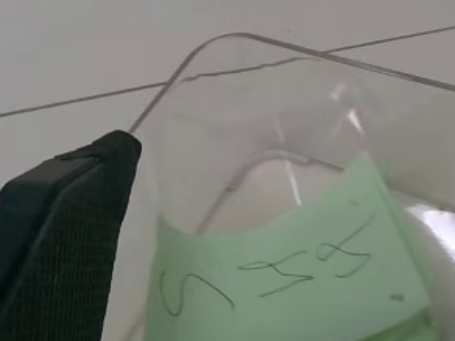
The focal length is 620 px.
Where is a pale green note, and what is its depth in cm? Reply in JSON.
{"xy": [245, 307], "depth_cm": 16.3}
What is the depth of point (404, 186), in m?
0.199
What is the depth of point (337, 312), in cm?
15.9
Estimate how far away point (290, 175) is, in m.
0.211
